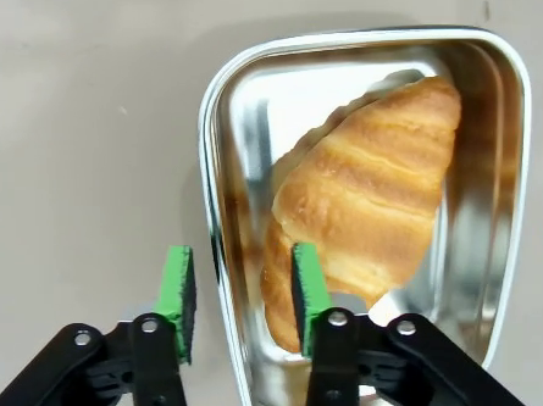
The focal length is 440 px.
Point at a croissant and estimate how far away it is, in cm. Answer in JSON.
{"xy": [366, 190], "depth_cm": 16.7}
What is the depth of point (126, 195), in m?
0.209
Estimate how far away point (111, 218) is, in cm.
21.2
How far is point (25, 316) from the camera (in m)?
0.225
